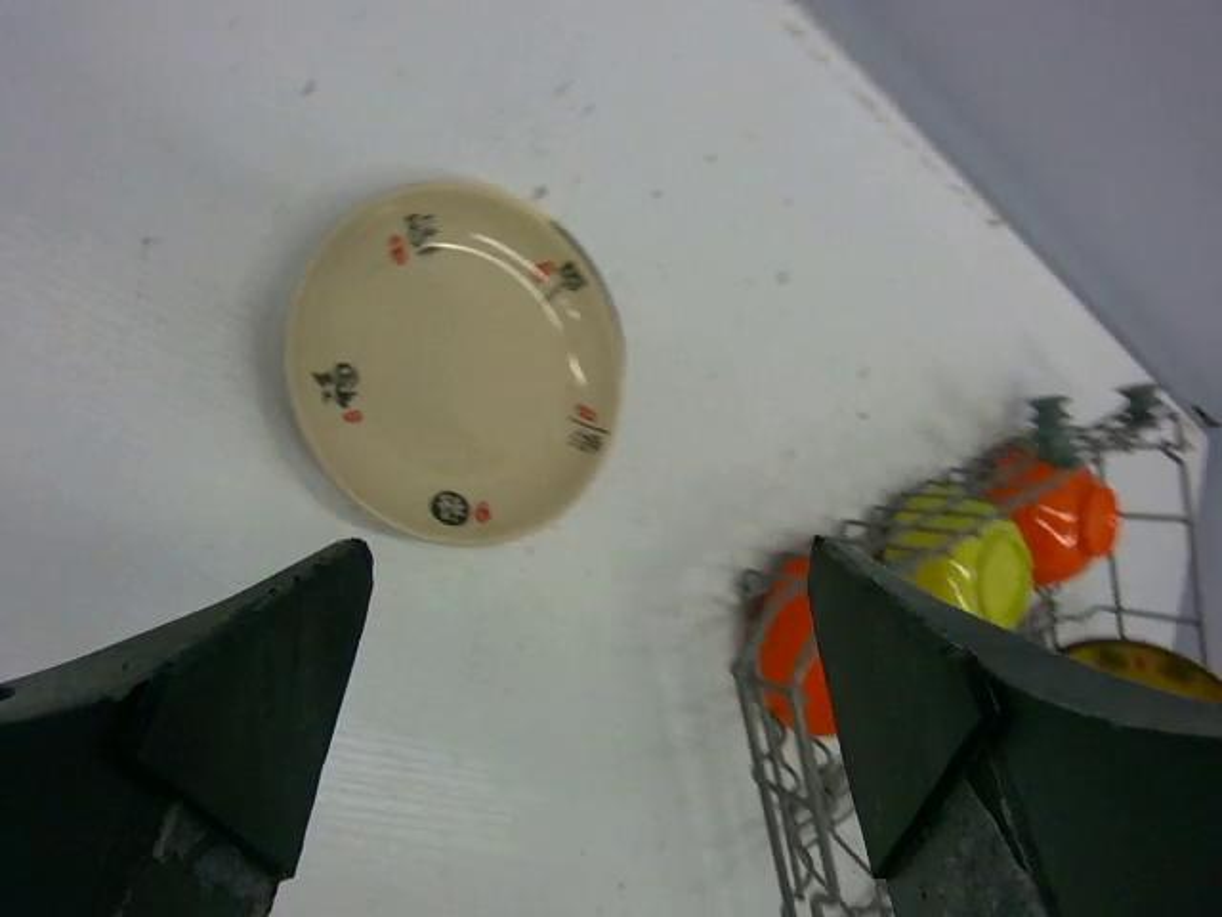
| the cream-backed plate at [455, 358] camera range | 32.7 cm |
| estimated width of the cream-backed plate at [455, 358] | 14.7 cm |
